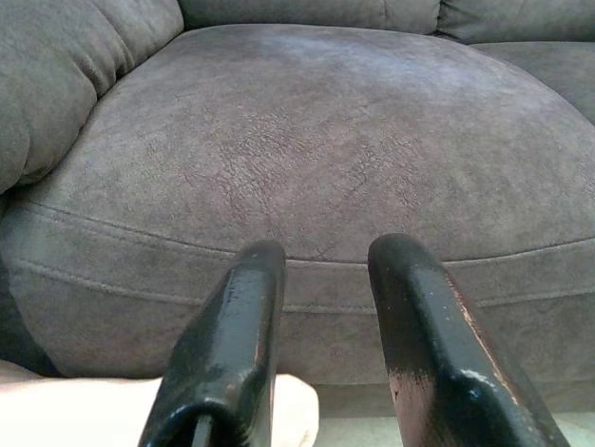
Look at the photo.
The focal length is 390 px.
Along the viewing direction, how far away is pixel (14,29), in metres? About 0.23m.
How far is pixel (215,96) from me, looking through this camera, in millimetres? About 312mm.
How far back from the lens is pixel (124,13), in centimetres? About 39cm.
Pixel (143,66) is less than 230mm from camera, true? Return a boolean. False
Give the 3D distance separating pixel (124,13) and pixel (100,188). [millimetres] About 242mm.
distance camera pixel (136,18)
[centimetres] About 41cm.
